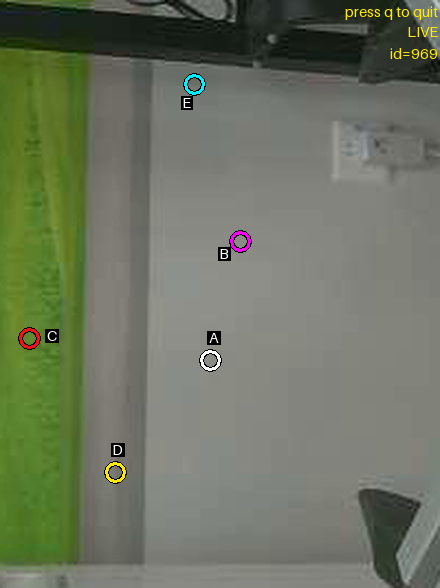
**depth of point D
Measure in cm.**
113.4

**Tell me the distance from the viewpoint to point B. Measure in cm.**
120.0

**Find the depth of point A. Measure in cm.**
117.6

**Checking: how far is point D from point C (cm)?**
21.0

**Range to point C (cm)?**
112.8

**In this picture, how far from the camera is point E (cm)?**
120.8

